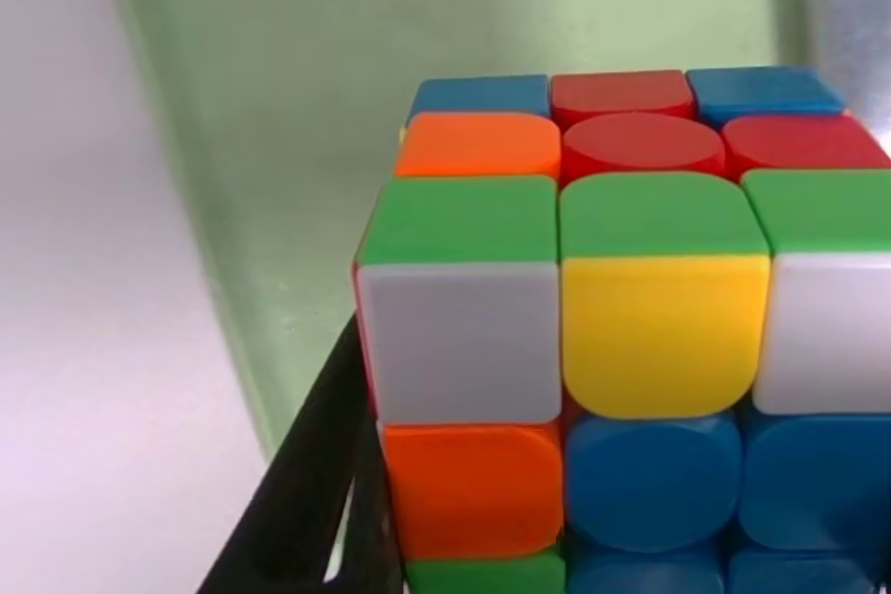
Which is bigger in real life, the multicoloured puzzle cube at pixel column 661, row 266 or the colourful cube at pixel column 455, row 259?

The multicoloured puzzle cube.

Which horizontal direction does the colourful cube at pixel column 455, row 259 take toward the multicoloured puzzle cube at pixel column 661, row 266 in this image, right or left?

Right.

